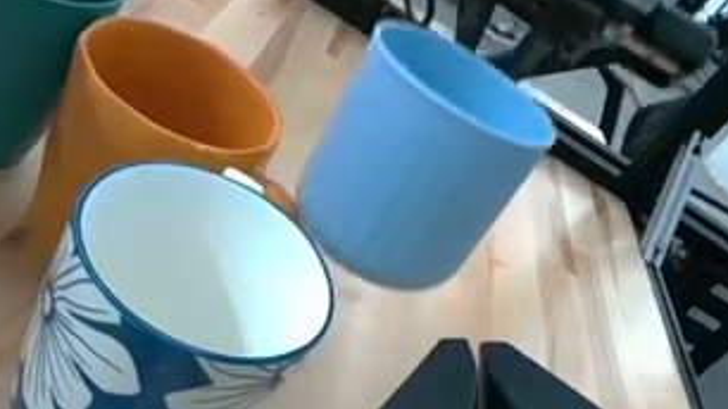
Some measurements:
depth from camera for the surface at (98, 391)
(Unit: centimetres) Number only. 21.4
depth from camera for the surface at (58, 48)
(Unit: centimetres) Number only. 31.0
depth from camera for the surface at (165, 355)
(Unit: centimetres) Number only. 20.3
depth from camera for the surface at (241, 162)
(Unit: centimetres) Number only. 29.3
depth from camera for the surface at (674, 243)
(Unit: centimetres) Number only. 85.5
depth from camera for the surface at (65, 105)
(Unit: centimetres) Number only. 29.7
Along the viewing direction, how far away is the surface at (346, 395)? (Unit: centimetres) Number only. 37.2
